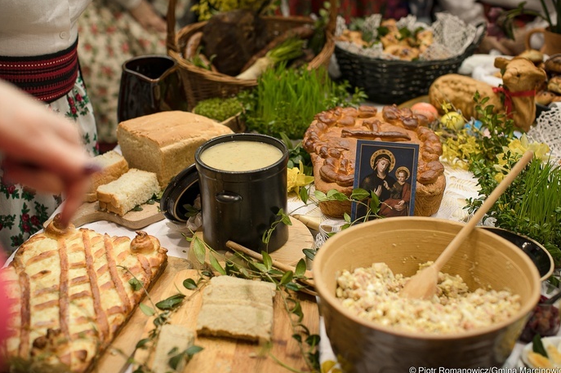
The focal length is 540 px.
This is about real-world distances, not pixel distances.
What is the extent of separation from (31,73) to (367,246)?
1.27 metres

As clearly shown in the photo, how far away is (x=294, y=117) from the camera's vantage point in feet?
6.79

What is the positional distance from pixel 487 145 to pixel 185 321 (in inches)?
47.9

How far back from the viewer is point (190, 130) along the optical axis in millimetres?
1827

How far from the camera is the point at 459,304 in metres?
1.06

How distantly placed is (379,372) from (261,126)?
51.5 inches

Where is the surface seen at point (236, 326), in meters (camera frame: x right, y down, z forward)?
(-0.09, 0.29, 1.11)

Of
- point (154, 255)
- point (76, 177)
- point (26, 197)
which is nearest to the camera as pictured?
point (76, 177)

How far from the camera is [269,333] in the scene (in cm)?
111

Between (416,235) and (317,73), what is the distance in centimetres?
135

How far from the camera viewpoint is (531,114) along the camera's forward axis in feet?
6.73

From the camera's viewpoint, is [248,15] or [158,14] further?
[158,14]

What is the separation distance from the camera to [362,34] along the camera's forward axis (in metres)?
2.86

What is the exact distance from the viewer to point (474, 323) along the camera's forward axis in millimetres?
963

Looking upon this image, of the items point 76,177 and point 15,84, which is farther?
point 15,84

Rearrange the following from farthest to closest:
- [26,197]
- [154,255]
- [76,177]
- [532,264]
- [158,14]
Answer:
[158,14] → [26,197] → [154,255] → [532,264] → [76,177]

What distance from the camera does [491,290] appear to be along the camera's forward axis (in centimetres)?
110

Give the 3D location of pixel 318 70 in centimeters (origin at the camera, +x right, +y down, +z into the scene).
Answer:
(17, -51, 238)

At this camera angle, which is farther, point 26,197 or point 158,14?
point 158,14

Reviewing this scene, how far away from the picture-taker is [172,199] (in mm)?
1503

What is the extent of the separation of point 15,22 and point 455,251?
1424 mm

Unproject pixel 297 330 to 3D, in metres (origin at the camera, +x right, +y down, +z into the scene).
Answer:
(0.04, 0.31, 1.16)

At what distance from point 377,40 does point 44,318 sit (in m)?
2.18
